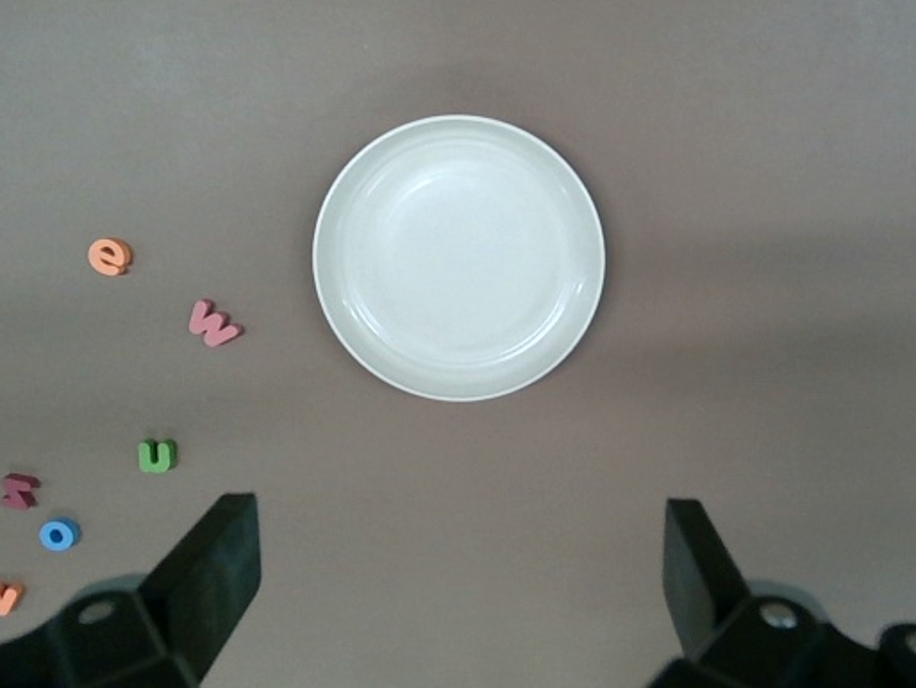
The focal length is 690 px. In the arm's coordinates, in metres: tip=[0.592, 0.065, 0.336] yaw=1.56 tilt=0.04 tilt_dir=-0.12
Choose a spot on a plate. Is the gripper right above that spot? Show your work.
Plate: pixel (459, 240)
Going straight down, the gripper lands at: (495, 274)
Error right in the picture ≈ -0.024 m
Error up in the picture ≈ 0.025 m
Picture right, in the arm's axes = (cos(yaw), sin(yaw)) = (cos(1.56), sin(1.56)) = (0.011, 1.000)
Picture up, in the arm's axes = (-sin(yaw), cos(yaw)) = (-1.000, 0.011)
Move = error right * picture right + error up * picture up = -0.024 * (0.011, 1.000) + 0.025 * (-1.000, 0.011) = (-0.025, -0.024) m
Goal = tip + move = (0.592, 0.065) + (-0.025, -0.024) = (0.567, 0.041) m
Length of the move = sqrt((-0.025)^2 + (-0.024)^2) = 0.035 m
Lined up (within 0.02 m)? 0.035 >= 0.02, so no
